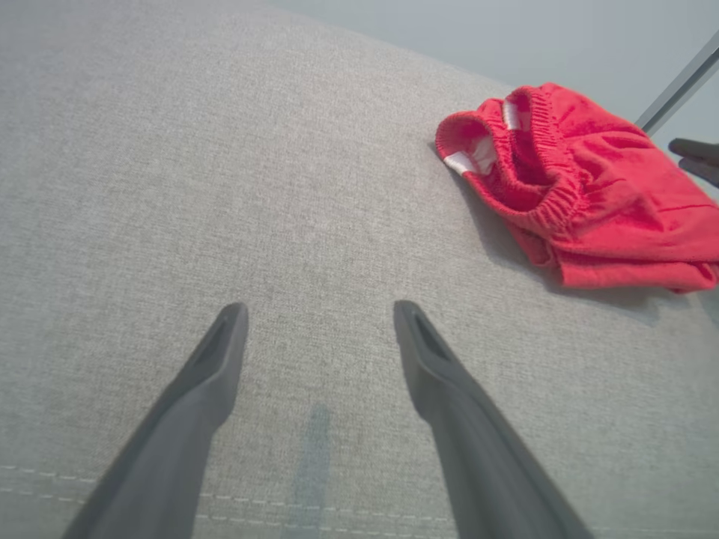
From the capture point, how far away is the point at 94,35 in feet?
0.744

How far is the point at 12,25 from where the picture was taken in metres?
0.212

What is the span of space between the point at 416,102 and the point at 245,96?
13.8 centimetres

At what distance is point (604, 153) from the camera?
230 mm

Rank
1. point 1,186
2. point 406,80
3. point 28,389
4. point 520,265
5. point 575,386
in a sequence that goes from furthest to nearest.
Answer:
point 406,80 → point 520,265 → point 575,386 → point 1,186 → point 28,389

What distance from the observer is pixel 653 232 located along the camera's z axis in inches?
7.97

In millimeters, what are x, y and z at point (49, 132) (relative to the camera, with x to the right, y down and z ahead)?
(-149, -67, 163)

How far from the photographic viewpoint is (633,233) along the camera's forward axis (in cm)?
20.1

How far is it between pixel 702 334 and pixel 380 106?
25.9 centimetres

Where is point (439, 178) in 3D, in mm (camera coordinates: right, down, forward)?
(49, -57, 237)

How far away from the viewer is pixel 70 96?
0.595 ft

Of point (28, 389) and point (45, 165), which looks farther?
point (45, 165)

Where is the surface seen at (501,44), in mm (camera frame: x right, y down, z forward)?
(259, -414, 704)

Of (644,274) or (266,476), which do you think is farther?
(644,274)

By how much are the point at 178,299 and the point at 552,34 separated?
0.821 metres

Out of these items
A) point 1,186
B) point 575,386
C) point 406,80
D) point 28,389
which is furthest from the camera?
point 406,80

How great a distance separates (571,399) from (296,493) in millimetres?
137

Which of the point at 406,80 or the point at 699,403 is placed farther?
the point at 406,80

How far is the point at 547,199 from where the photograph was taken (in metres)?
0.198

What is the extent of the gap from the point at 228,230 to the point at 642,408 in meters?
0.226

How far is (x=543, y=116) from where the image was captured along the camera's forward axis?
222 mm

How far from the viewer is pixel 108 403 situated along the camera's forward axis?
115 millimetres

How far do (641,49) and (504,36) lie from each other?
26.3cm
